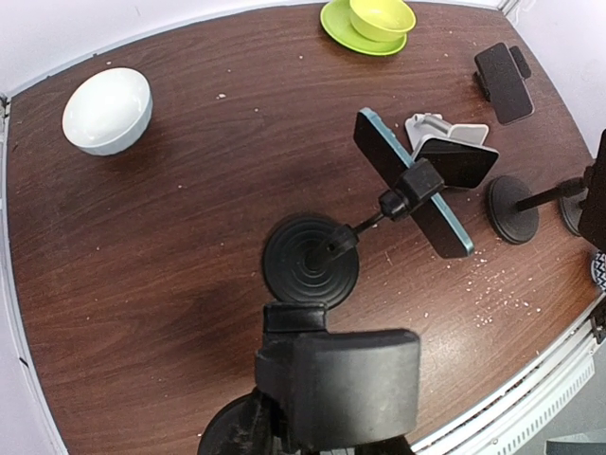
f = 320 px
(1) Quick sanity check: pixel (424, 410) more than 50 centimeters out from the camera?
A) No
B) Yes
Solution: A)
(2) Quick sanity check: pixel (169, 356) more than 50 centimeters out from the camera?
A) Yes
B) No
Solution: B)
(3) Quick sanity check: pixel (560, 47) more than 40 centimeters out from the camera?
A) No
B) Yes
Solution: B)
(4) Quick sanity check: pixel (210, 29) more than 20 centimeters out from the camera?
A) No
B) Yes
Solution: B)
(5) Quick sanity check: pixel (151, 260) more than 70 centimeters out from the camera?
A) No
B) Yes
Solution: A)
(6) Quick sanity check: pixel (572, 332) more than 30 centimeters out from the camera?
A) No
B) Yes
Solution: B)
